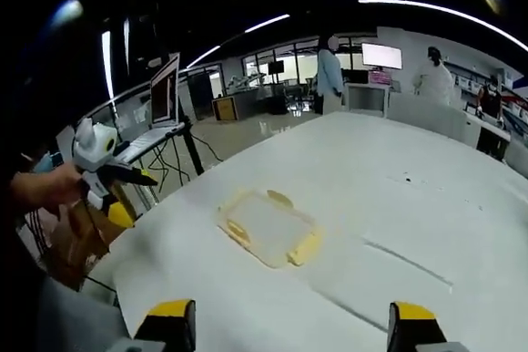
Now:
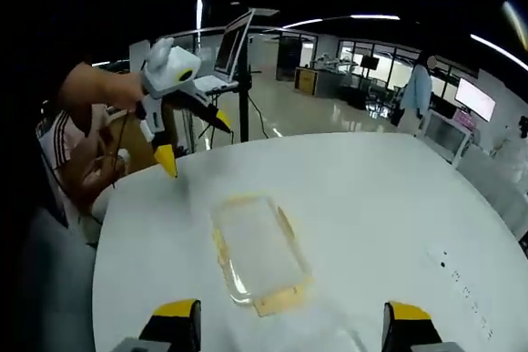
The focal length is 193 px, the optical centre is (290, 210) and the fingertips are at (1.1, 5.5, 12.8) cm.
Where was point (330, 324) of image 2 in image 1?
[351, 245]
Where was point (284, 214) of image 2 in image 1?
[277, 193]
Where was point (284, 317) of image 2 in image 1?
[316, 256]
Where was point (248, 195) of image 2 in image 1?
[243, 194]
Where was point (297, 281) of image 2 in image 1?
[310, 229]
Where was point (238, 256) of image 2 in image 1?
[259, 234]
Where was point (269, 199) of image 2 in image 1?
[256, 193]
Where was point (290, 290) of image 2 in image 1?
[309, 235]
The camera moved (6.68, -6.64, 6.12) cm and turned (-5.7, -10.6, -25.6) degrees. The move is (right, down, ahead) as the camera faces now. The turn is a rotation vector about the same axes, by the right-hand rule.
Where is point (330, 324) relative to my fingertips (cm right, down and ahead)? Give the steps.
In image 1: (351, 245)
Lens distortion: too large to triangulate
Depth ~ 20.0 cm
Right of the camera ~ 4.9 cm
Down from the camera ~ 13.7 cm
Offset = (right, down, depth) - fingertips = (4.9, 13.7, 20.0) - (1.1, 5.5, 12.8) = (3.8, 8.2, 7.2) cm
Is that point where the fingertips would close? no
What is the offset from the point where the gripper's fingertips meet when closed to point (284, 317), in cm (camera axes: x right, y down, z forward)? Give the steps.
In image 1: (316, 256)
Lens distortion: too large to triangulate
Depth ~ 20.3 cm
Right of the camera ~ -0.7 cm
Down from the camera ~ 12.7 cm
Offset = (right, down, depth) - fingertips = (-0.7, 12.7, 20.3) - (1.1, 5.5, 12.8) = (-1.8, 7.2, 7.5) cm
Is that point where the fingertips would close? no
